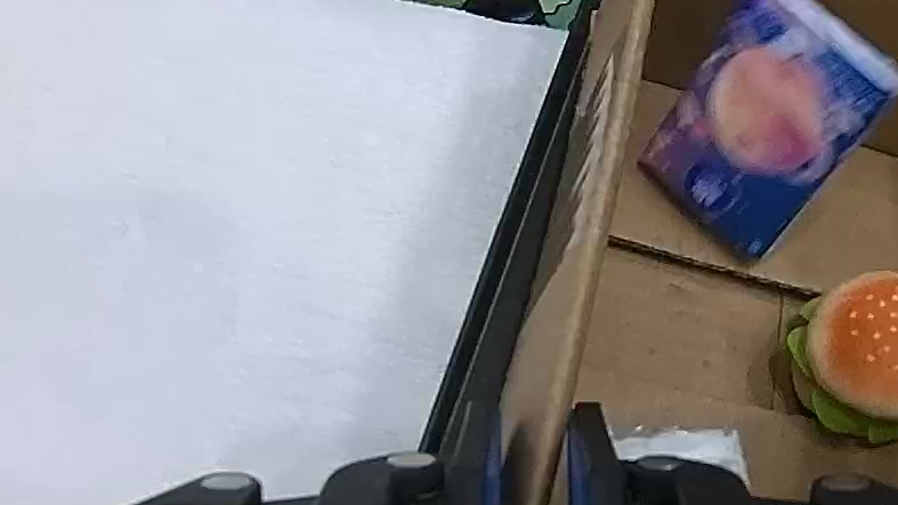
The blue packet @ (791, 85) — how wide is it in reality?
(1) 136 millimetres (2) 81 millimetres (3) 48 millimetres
3
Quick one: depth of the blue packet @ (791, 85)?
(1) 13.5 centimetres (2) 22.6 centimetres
2
